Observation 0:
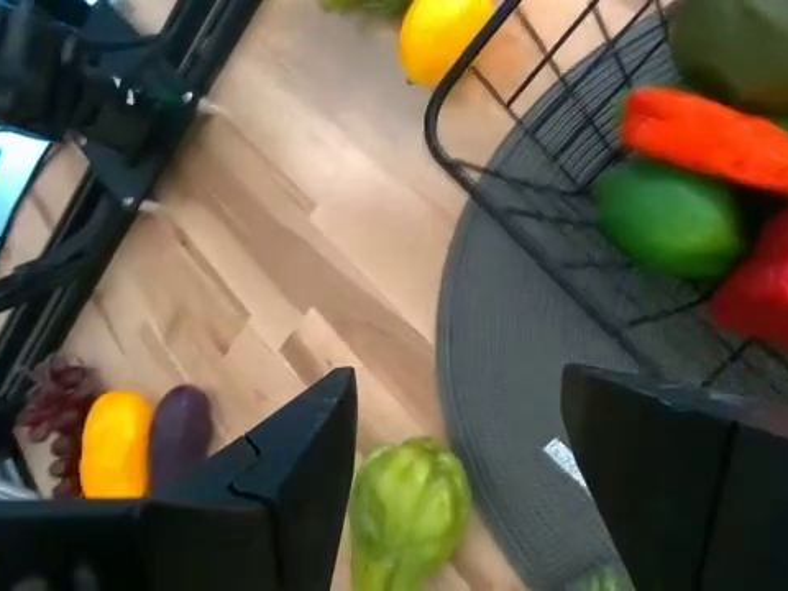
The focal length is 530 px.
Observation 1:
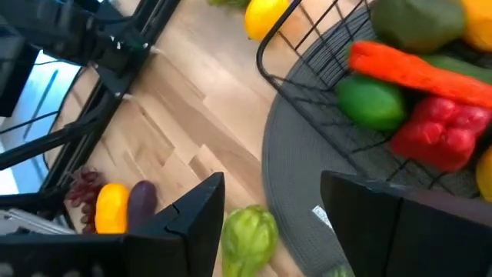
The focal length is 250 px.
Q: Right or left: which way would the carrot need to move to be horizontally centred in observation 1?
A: left
